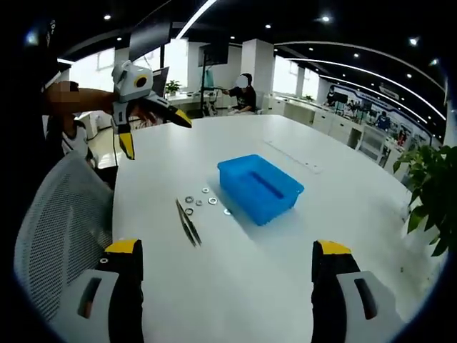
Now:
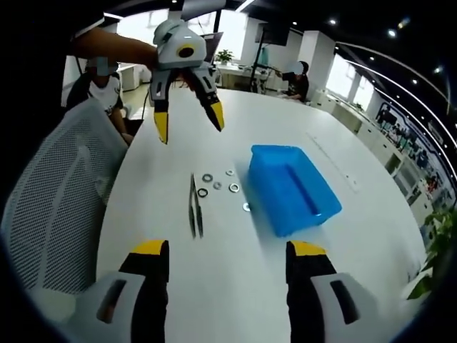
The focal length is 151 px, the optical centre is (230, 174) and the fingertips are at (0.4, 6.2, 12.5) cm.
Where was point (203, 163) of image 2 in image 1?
[181, 189]
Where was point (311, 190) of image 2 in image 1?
[275, 184]
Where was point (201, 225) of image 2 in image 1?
[197, 235]
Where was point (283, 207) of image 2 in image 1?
[255, 201]
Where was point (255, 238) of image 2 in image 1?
[242, 233]
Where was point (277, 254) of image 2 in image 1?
[262, 241]
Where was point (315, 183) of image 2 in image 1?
[277, 177]
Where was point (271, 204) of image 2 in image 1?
[245, 203]
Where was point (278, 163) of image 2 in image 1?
[243, 172]
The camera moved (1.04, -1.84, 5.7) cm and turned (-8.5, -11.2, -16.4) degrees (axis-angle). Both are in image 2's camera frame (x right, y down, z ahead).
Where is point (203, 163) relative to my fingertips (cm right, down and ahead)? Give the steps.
In image 1: (181, 189)
Lens distortion: too large to triangulate
Depth: about 29.8 cm
Right of the camera = (x - centre x) * depth / focal length = (203 - 230) * 29.8 / 151 = -5.3 cm
Down from the camera = (y - centre y) * depth / focal length = (163 - 174) * 29.8 / 151 = -2.2 cm
From the fingertips = (right, down, depth) - fingertips = (-5.3, -2.2, 29.8) - (0.4, 6.2, 12.5) = (-5.7, -8.4, 17.3) cm
Would closing now pinch that exact spot? no
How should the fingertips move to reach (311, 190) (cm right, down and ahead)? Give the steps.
In image 1: (275, 184)
Lens distortion: too large to triangulate
Depth: about 26.9 cm
Right of the camera: about 16.2 cm
Down from the camera: about 3.2 cm
From the fingertips = (right, down, depth) - fingertips = (16.2, 3.2, 26.9) - (0.4, 6.2, 12.5) = (15.8, -3.0, 14.4) cm
Would closing now pinch that exact spot? no
